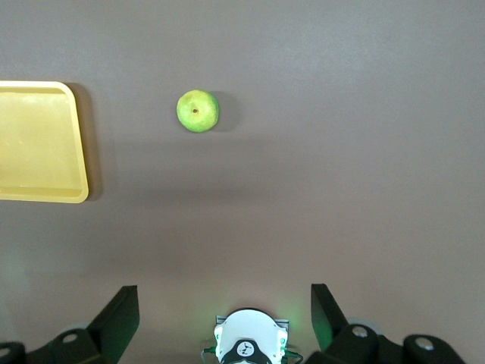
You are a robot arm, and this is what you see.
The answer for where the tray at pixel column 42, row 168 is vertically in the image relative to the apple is down.
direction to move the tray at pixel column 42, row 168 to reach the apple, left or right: right
